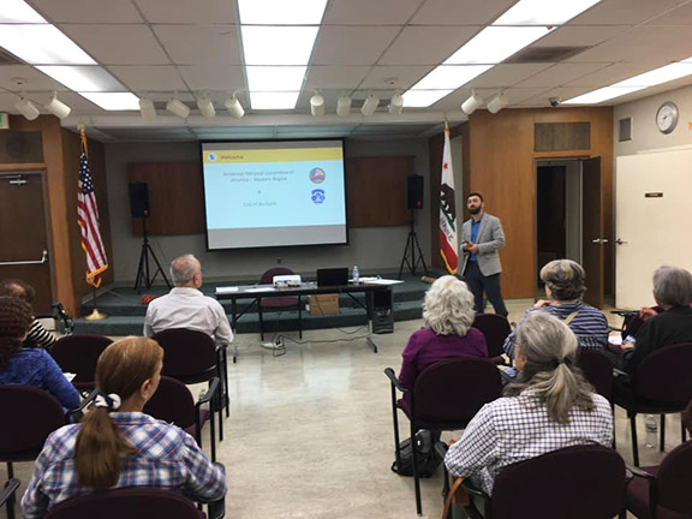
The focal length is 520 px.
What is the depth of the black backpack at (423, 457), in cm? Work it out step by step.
Edge pixels: (393, 461), (441, 461)
Actual size ≈ 27.7 cm
Apparent size = 441 - 393 = 48 px
Distance = focal length * actual size / apparent size = 520 * 27.7 / 48 = 300.1 cm
